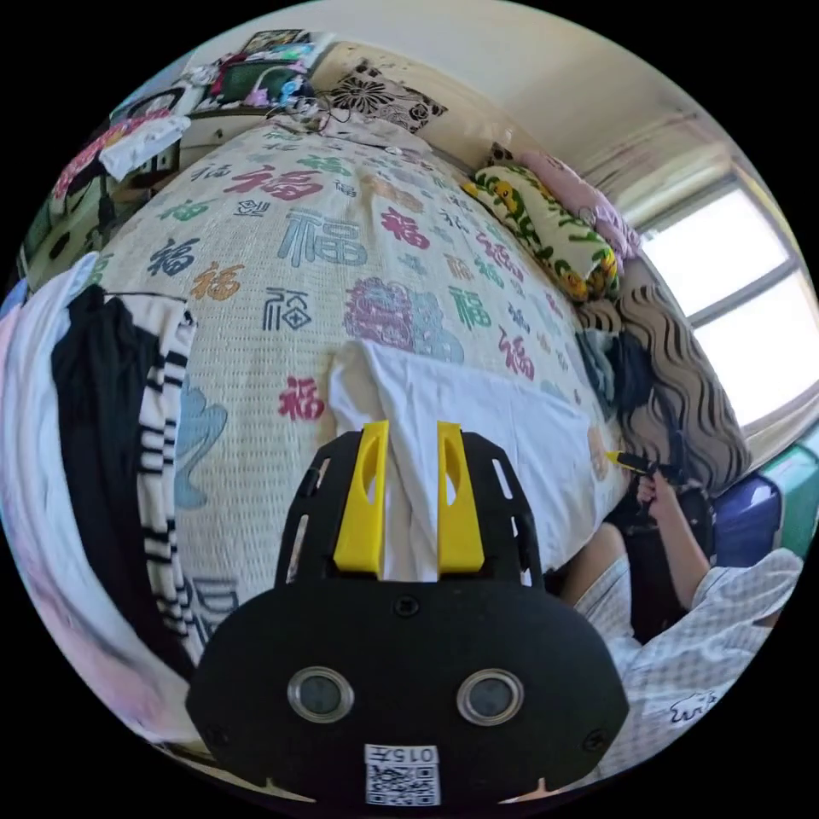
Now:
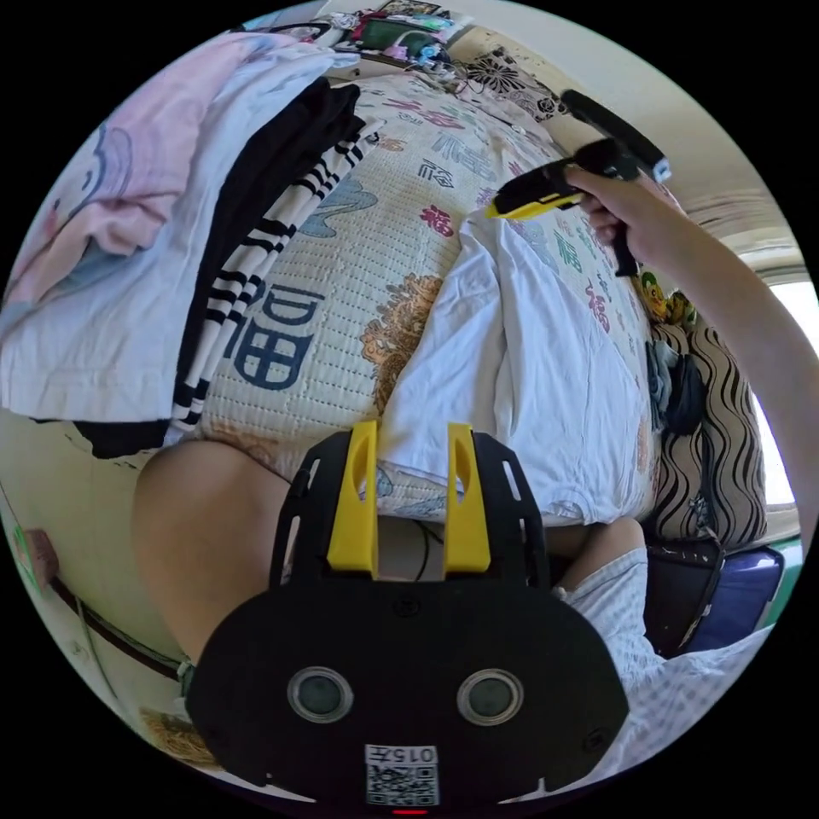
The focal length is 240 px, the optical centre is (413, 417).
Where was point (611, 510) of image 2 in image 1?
[578, 542]
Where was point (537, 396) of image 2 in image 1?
hidden
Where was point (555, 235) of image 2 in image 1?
[452, 294]
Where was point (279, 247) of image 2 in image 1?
[176, 548]
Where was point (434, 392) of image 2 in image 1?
hidden
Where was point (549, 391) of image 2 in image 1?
hidden
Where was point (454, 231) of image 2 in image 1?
[326, 401]
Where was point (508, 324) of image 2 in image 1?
[413, 497]
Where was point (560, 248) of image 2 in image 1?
[460, 310]
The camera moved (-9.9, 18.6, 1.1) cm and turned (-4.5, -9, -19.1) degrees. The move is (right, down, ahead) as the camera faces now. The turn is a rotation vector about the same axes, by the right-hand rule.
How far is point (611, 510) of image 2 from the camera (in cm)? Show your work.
Match in image 1: (578, 542)
Lens distortion: too large to triangulate
Estimated depth ≈ 41.9 cm
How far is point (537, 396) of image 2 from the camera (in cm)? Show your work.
Match in image 1: hidden, so can't triangulate
Estimated depth ≈ 29.1 cm
